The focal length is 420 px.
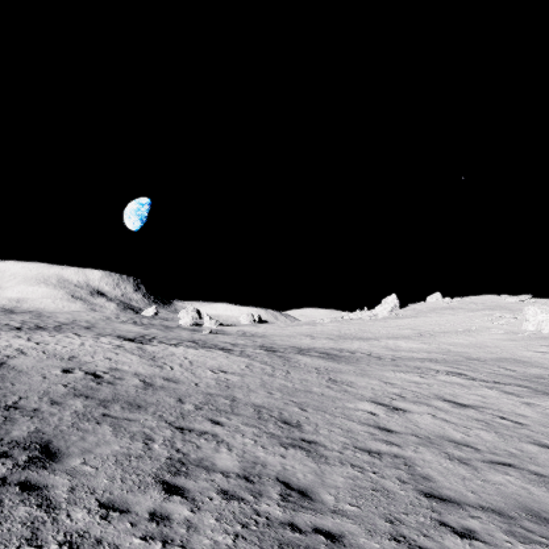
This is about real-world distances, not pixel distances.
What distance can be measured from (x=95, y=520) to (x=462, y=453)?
822 cm

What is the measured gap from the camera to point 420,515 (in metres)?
6.62

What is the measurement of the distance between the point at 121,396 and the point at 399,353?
25081mm

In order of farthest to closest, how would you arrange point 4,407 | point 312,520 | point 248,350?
point 248,350 → point 4,407 → point 312,520

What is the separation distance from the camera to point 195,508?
19.1 feet

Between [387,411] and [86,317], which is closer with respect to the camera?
[387,411]

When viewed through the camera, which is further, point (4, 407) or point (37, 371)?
point (37, 371)

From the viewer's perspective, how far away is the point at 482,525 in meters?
6.55

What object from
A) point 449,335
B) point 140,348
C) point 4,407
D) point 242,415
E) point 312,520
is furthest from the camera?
point 449,335

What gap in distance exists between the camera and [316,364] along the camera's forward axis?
78.4 ft

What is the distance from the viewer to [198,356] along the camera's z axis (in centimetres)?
2314

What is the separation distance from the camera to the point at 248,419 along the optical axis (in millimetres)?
11091

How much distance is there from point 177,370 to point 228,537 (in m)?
13.0

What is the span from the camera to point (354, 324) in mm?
56329

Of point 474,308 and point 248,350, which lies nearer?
point 248,350

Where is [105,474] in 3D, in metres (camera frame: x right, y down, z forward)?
(-2.65, 3.13, 6.52)

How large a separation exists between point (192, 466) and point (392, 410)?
841 cm

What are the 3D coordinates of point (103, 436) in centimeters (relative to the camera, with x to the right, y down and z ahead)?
(-346, 327, 835)

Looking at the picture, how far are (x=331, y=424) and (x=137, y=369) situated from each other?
9026 millimetres

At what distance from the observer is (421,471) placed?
28.2ft

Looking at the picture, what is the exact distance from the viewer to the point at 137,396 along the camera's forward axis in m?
12.2

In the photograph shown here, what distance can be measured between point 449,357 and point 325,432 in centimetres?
2307

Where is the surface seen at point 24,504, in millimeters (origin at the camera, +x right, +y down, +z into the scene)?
(-3176, 2924, 5217)
